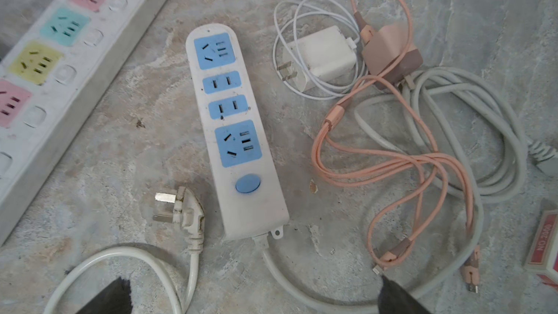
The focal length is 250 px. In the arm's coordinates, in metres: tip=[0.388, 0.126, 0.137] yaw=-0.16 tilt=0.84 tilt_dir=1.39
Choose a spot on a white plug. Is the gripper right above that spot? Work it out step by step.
White plug: pixel (327, 50)
Going straight down, the gripper lands at: (245, 274)
Gap right in the image ~ 0.081 m
Gap up in the image ~ 0.192 m
Image right, in the arm's axes = (cos(yaw), sin(yaw)) = (cos(-0.16), sin(-0.16)) = (0.987, -0.159)
Image up, in the arm's axes = (-sin(yaw), cos(yaw)) = (0.159, 0.987)
Move = gap right * image right + gap up * image up = 0.081 * (0.987, -0.159) + 0.192 * (0.159, 0.987) = (0.110, 0.177) m
New position = tip + move = (0.388, 0.126) + (0.110, 0.177) = (0.498, 0.303) m
Length of the move = sqrt(0.110**2 + 0.177**2) = 0.208 m
Lined up (within 0.02 m)? 0.208 >= 0.02, so no
